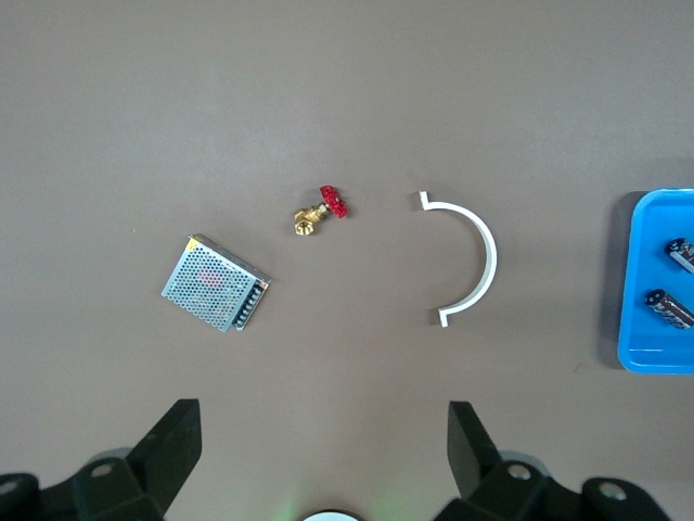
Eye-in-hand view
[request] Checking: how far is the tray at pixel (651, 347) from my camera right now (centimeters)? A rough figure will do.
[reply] Around 62 centimeters.
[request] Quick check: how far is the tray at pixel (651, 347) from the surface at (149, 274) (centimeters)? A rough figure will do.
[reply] Around 77 centimeters.
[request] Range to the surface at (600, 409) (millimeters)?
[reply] Around 650 millimeters.
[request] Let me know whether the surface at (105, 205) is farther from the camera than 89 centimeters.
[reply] No.
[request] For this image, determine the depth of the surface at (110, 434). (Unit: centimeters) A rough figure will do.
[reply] Around 70 centimeters.
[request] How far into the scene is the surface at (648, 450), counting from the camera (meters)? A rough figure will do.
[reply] Around 0.66 meters.
